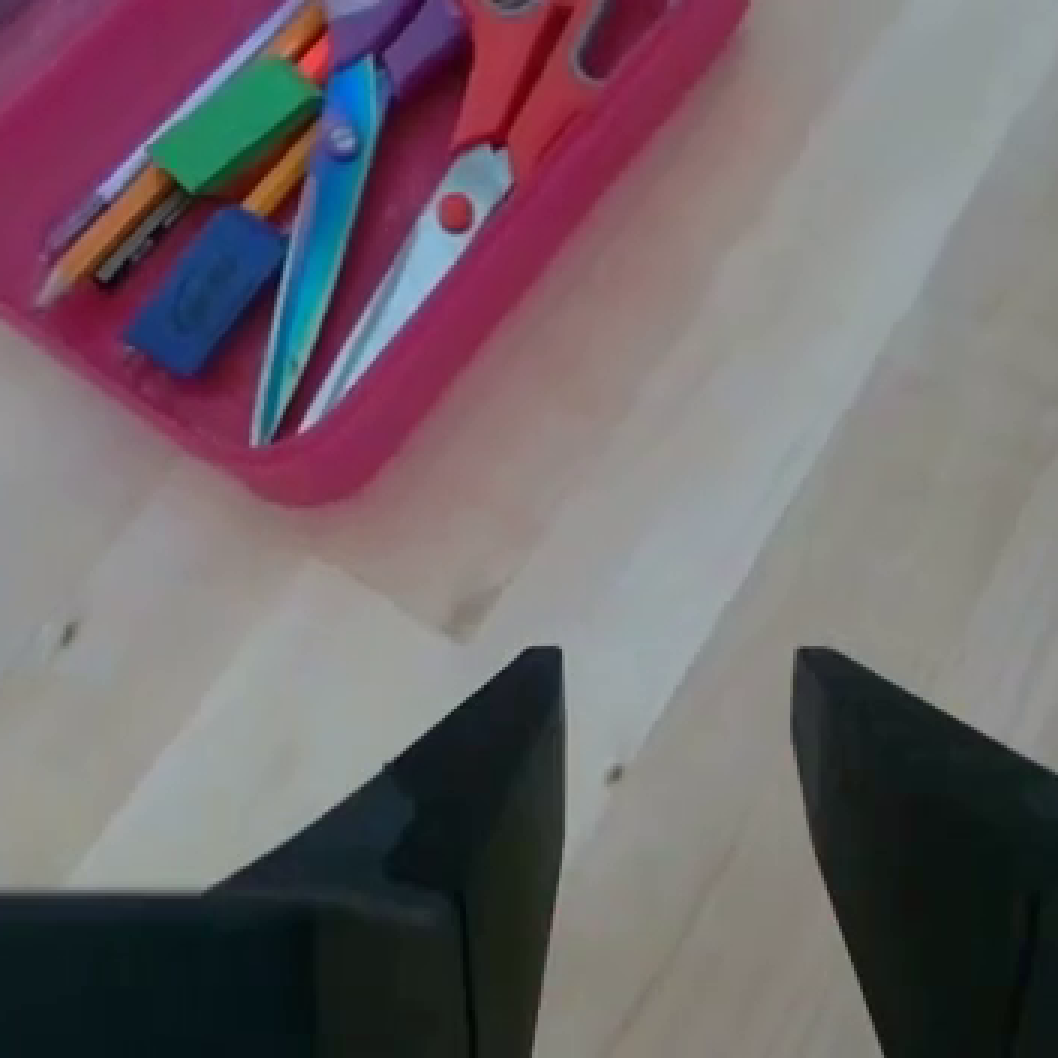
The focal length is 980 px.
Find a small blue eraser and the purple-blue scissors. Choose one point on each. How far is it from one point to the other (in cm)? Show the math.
Small blue eraser: at (187, 320), depth ≈ 25.4 cm
Purple-blue scissors: at (395, 31), depth ≈ 27.6 cm
Gap in the image plane ≈ 10.0 cm
Depth gap = 27.6 - 25.4 = 2.2 cm
Straight-line distance = √(gap in the image plane² + depth gap²) = √(10.0² + 2.2²) = 10.2 cm
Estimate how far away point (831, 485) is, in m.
0.230
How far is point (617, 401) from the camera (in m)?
0.244
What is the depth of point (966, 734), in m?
0.082
